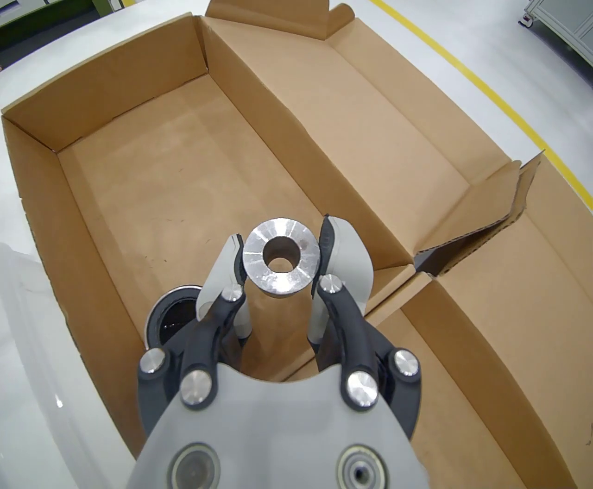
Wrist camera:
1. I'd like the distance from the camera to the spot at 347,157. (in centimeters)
17.5
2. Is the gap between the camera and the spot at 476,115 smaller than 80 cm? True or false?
False
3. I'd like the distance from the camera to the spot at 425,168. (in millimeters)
236
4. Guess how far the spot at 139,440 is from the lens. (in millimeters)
119
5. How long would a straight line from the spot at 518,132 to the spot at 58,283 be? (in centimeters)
173.1
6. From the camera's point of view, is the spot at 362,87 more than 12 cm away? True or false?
True
